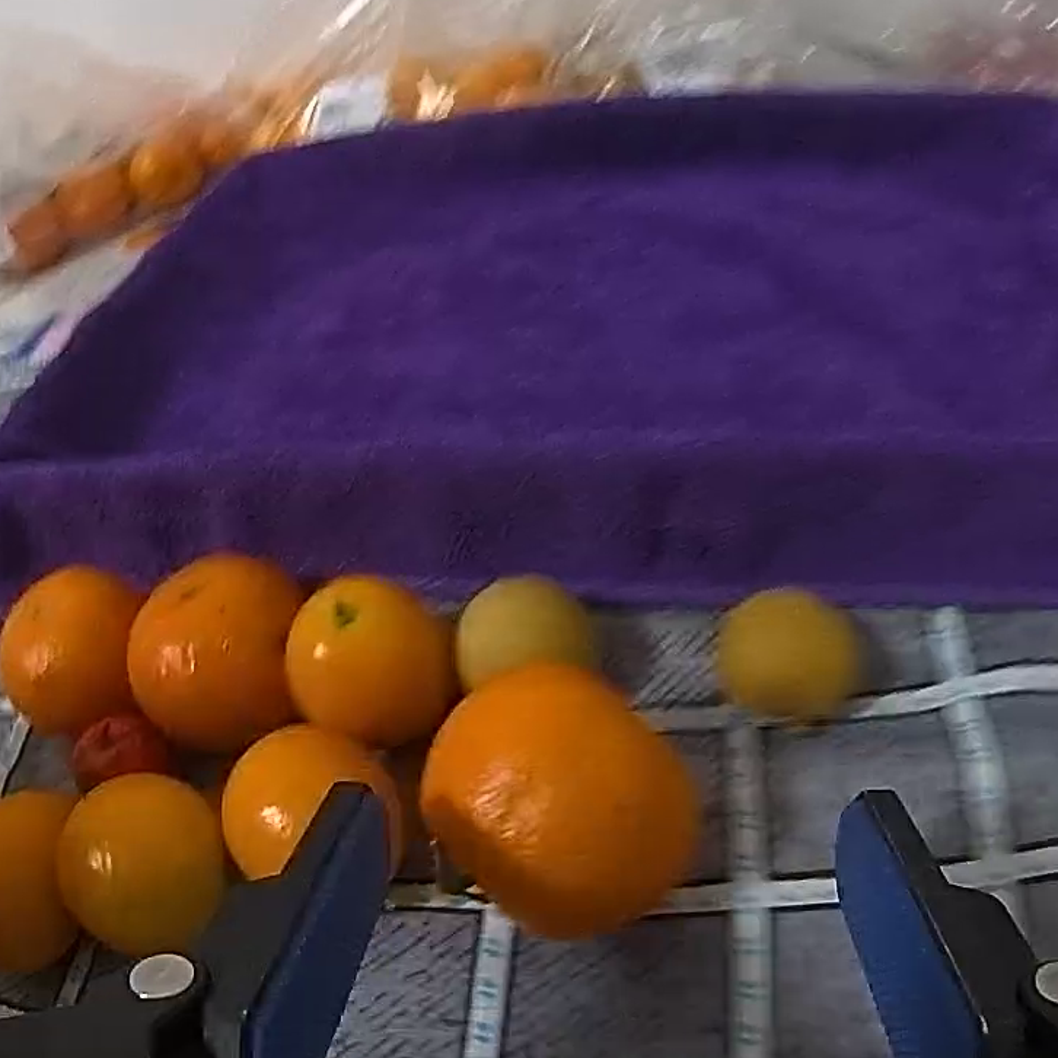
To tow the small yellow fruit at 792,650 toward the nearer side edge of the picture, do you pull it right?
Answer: Yes.
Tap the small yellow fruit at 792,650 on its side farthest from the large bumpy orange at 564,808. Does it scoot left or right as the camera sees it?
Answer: Left.
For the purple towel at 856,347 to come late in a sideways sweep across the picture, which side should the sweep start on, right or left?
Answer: Left.
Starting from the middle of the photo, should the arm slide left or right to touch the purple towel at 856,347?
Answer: Right.
